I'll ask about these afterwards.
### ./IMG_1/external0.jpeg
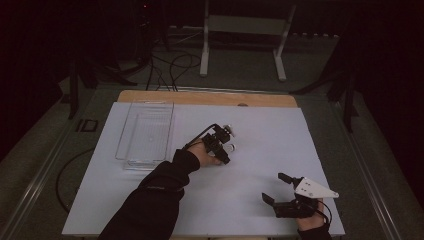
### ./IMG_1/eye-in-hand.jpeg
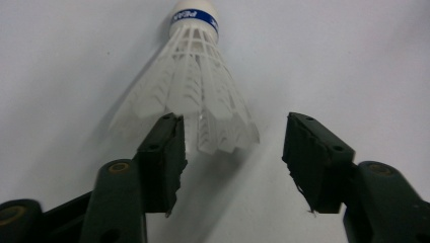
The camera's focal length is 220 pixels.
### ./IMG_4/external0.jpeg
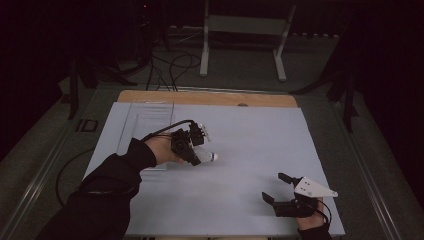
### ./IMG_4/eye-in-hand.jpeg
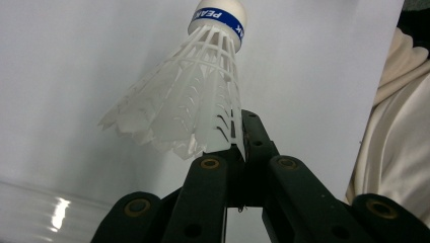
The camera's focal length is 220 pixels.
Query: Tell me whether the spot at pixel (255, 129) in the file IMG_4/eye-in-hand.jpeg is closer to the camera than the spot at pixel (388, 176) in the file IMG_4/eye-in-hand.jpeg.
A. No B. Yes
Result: B.
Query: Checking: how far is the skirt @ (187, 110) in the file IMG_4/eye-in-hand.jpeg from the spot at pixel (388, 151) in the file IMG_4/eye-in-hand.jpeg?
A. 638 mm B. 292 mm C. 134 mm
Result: B.
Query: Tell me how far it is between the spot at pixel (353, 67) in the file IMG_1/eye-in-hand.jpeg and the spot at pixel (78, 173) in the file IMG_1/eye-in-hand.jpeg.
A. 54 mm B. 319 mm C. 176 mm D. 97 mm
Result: C.
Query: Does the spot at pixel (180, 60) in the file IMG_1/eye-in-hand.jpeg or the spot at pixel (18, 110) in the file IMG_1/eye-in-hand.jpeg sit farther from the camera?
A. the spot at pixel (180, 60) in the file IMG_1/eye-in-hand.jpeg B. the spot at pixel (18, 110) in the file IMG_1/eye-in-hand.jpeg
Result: B.
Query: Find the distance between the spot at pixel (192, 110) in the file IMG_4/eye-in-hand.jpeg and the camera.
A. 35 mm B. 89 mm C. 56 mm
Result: B.
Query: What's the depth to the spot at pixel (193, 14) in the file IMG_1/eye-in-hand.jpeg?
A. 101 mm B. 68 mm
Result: A.
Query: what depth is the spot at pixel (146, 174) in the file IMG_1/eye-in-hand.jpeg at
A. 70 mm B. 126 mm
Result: A.
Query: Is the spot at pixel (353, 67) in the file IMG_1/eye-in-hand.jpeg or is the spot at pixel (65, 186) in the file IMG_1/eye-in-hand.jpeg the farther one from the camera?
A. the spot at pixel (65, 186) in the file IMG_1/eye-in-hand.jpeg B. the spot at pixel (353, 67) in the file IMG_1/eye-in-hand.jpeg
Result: B.
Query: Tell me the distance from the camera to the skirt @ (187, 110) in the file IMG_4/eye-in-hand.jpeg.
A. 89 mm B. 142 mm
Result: A.
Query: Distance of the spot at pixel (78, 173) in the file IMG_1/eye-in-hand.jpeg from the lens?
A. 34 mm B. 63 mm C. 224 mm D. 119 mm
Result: D.
